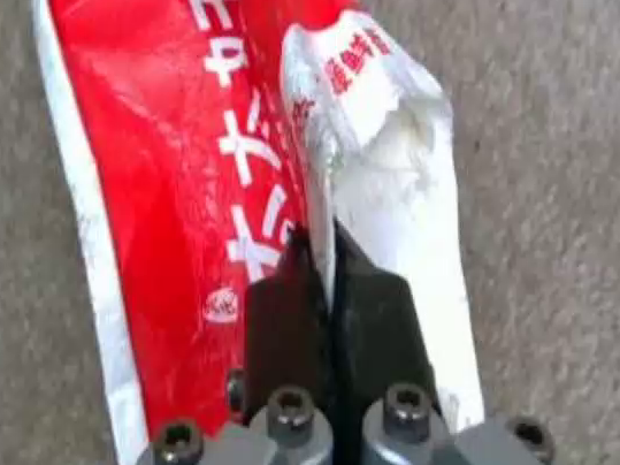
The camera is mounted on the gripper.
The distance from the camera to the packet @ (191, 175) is 14.9 centimeters.
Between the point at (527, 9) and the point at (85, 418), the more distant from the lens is the point at (527, 9).
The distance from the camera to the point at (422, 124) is 15.3 centimeters.
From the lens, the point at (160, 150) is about 14.9 centimeters away.
